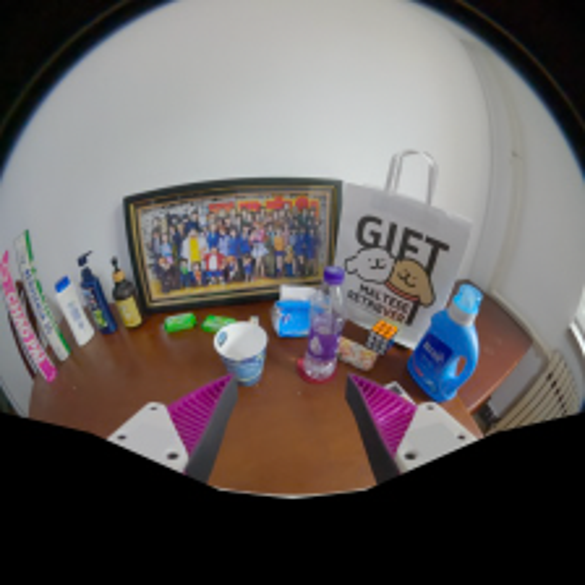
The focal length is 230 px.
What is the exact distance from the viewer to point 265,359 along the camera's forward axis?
1.589 ft

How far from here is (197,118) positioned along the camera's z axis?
0.432m

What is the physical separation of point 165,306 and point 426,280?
671 millimetres

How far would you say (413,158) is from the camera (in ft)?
2.144

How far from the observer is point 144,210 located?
0.475 meters

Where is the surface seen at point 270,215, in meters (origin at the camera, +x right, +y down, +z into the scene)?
(-0.063, -0.203, 0.587)

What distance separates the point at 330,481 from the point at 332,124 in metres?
0.852

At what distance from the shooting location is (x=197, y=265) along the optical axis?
57.6 cm

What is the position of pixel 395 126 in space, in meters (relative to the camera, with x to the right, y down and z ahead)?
(0.356, -0.576, 0.577)

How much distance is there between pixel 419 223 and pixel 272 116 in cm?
47.5

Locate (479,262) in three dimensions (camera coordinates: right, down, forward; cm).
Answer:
(103.8, -16.1, 94.7)

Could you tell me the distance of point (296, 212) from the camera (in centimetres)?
60.5

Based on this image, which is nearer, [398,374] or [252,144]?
[398,374]

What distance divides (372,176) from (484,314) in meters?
0.723

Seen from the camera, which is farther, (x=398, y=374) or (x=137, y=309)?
(x=137, y=309)

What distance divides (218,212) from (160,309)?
32.0cm

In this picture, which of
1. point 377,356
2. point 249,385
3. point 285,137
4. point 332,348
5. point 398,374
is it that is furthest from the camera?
point 285,137

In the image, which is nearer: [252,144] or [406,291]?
[406,291]

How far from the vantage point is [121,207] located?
1.577 ft

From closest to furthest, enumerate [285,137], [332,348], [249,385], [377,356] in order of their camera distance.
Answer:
1. [332,348]
2. [249,385]
3. [377,356]
4. [285,137]

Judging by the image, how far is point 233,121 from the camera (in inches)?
18.48

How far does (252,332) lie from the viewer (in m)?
0.419

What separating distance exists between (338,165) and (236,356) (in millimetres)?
602
